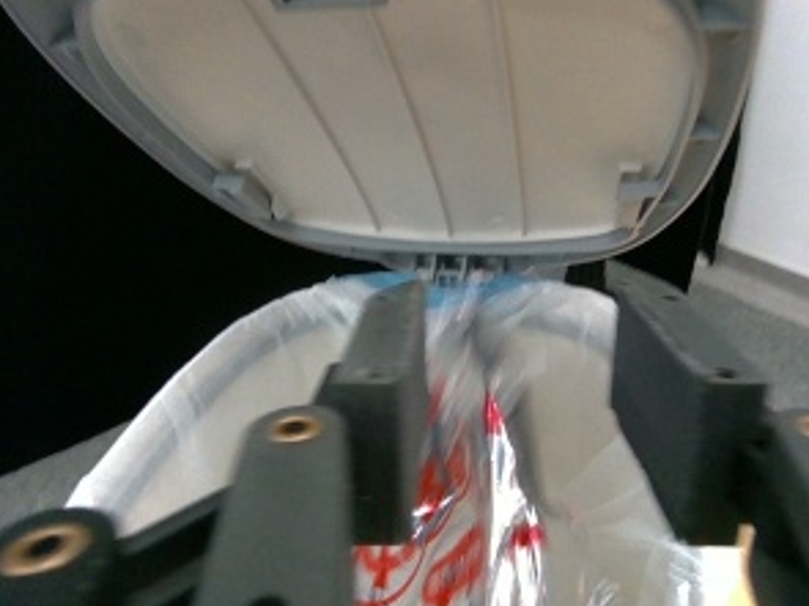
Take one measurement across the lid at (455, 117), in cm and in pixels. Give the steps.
Real span ≈ 18.9 cm
Opposite edges: (108, 117), (736, 117)
Span in pixels = 736 - 108 = 628 px
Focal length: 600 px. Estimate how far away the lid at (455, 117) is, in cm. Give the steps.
Depth = focal length * real span / span in pixels = 600 * 18.9 / 628 = 18.1 cm
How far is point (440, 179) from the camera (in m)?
0.224
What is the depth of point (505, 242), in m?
0.257
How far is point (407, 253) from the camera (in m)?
0.276
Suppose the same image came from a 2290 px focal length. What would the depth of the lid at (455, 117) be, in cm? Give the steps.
Depth = focal length * real span / span in pixels = 2290 * 18.9 / 628 = 68.9 cm
